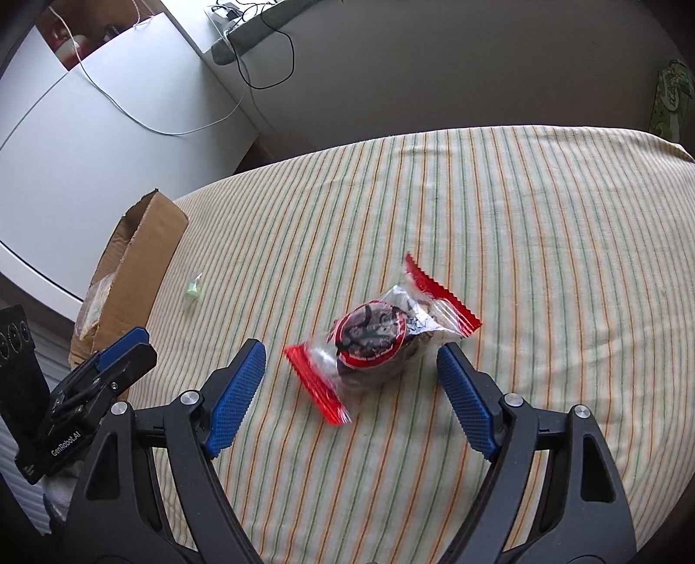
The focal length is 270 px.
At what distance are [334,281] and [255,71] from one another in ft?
2.071

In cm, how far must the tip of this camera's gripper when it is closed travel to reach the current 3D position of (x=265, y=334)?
6.9

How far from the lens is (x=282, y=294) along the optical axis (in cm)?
18.0

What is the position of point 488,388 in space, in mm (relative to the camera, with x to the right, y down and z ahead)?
(48, 39, 77)

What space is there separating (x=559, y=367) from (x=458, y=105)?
1.908 ft

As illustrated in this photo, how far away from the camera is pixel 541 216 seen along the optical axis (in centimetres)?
12.9

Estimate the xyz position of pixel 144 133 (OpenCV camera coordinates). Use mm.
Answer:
(-425, -293, 377)

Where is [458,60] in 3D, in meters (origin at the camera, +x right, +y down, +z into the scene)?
(0.221, -0.430, 0.378)

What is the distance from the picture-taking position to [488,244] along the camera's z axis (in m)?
0.137

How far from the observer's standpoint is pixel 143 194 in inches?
15.84

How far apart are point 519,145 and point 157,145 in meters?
0.620

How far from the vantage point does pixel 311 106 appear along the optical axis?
56.6 centimetres

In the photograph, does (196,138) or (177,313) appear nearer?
(177,313)

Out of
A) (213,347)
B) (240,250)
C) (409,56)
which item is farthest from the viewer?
(409,56)

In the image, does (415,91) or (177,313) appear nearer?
(177,313)

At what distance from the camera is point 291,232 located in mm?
205

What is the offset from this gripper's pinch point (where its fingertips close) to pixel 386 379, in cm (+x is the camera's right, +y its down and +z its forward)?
(1.7, 1.5, -0.7)

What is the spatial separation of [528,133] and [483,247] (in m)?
0.122

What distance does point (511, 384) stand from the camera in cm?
10.0

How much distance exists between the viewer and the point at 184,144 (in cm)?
47.4

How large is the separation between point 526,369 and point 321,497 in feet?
0.399

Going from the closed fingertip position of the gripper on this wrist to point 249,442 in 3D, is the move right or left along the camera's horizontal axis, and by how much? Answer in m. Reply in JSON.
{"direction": "left", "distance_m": 0.062}

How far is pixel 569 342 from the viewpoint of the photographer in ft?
0.309

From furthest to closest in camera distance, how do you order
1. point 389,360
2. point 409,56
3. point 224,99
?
point 224,99, point 409,56, point 389,360

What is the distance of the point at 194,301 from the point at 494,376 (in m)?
0.242

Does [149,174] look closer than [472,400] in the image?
No

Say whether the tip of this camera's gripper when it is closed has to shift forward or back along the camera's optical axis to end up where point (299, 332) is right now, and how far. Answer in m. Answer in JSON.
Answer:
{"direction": "forward", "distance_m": 0.031}
